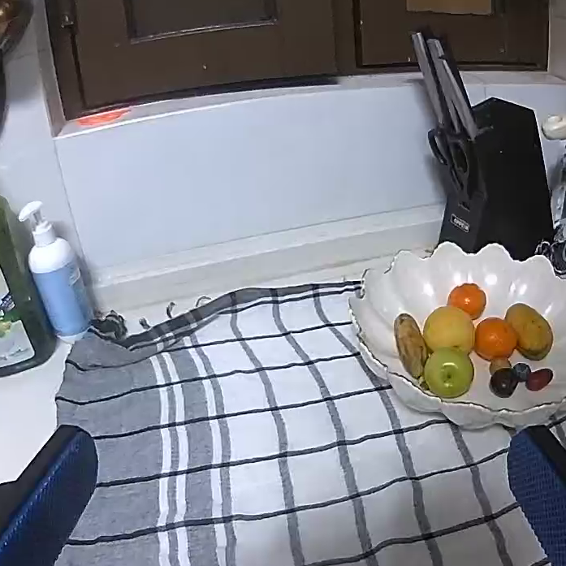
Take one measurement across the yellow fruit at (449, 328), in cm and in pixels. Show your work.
Real span ≈ 5.4 cm
Edge pixels: (423, 326), (474, 331)
Apparent span = √((474 − 423)² + (331 − 326)²) = 51 px
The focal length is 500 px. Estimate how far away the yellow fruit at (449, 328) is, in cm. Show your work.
Distance from the camera = focal length × real span ÷ apparent span = 500 × 5.4 ÷ 51 = 52.9 cm
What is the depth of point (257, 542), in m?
0.358
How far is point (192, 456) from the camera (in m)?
0.439
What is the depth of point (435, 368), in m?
0.459
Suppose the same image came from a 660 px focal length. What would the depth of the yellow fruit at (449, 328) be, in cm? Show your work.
Distance from the camera = focal length × real span ÷ apparent span = 660 × 5.4 ÷ 51 = 69.9 cm
